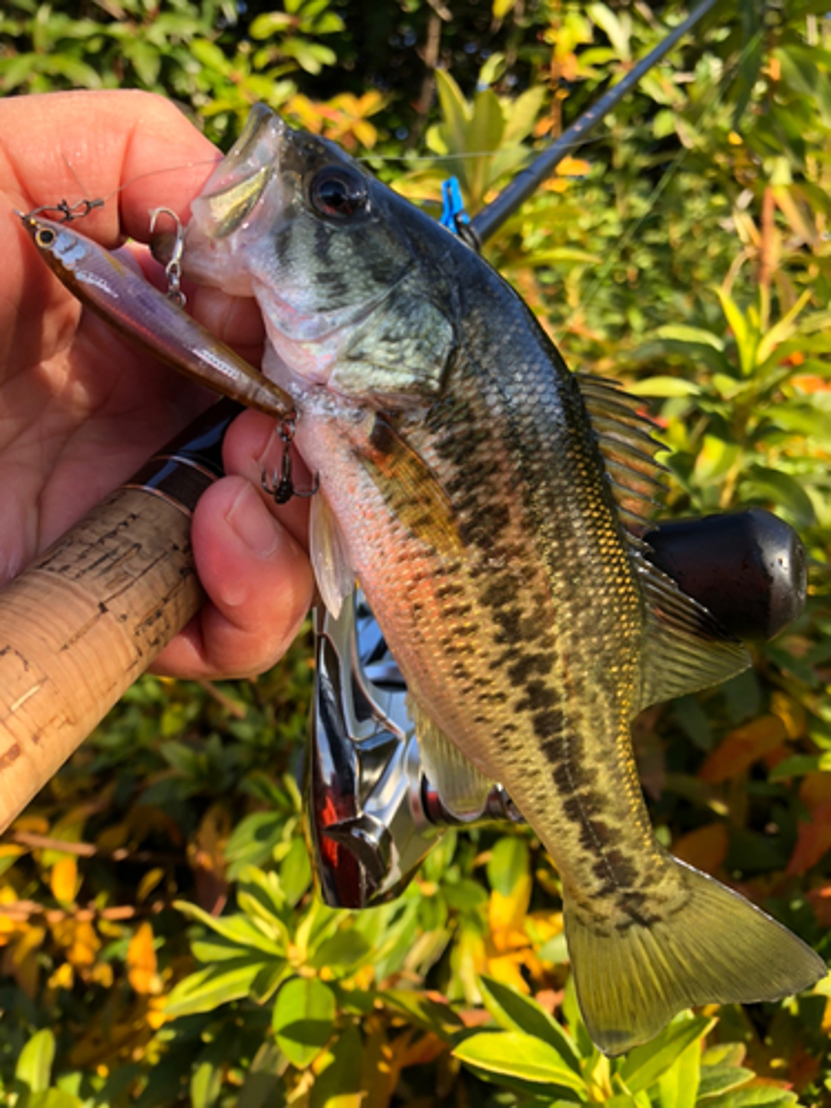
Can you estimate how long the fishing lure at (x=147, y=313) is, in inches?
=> 2.2 in
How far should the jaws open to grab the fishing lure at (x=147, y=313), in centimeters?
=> 0.9 cm
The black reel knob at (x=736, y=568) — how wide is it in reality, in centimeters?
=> 2.1 cm
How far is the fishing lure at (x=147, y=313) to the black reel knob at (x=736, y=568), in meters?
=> 0.113 m
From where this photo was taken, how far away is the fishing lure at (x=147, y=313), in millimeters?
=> 143 mm
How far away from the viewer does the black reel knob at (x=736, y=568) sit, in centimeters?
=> 15.8 cm
